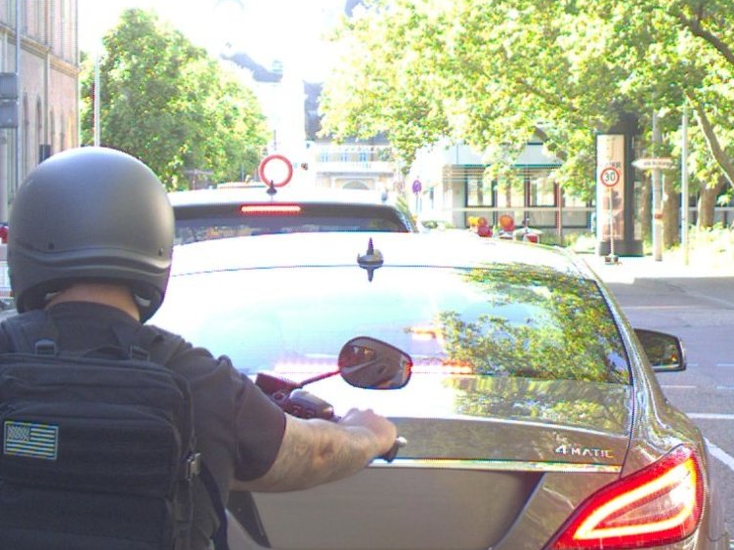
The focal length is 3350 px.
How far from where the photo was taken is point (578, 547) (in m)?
7.96

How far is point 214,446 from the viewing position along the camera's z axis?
16.6ft

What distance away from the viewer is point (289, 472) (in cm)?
520

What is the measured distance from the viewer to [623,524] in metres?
7.98

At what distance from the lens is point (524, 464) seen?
8034 mm

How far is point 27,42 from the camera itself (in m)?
79.3

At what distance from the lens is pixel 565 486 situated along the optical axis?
25.8 feet

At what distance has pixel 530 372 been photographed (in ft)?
27.1
